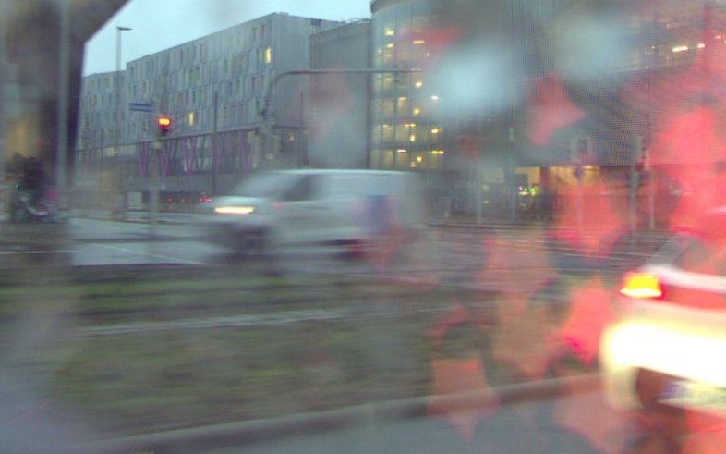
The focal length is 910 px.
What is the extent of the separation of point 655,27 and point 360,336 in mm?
78560

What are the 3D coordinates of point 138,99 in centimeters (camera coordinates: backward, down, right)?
(-2396, -330, -612)

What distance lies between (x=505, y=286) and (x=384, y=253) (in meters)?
8.44

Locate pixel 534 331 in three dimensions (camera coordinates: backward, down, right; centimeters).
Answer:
(-866, 91, 153)

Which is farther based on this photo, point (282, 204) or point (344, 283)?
point (282, 204)

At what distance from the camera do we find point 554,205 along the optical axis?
2184 inches

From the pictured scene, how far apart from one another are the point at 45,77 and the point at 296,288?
25.9 m

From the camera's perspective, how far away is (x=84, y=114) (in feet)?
149

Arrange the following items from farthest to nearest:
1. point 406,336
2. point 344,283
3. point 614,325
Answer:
point 344,283 > point 406,336 > point 614,325

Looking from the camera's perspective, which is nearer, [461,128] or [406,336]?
[406,336]

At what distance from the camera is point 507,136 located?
46.7m

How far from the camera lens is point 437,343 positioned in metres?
7.96

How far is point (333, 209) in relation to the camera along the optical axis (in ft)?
65.8

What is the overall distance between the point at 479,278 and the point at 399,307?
11.9 ft

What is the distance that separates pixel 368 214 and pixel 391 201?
2.16ft

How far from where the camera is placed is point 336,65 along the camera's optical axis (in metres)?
31.3

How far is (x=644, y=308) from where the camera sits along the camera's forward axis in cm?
523

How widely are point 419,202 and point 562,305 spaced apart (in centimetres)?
1049

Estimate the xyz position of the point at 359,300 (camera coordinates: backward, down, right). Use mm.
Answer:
(-10663, 820, -74)

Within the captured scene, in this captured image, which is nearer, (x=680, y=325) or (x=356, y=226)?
(x=680, y=325)

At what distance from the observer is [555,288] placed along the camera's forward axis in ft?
40.7

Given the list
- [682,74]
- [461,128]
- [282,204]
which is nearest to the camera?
[282,204]

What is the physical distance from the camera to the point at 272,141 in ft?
97.5
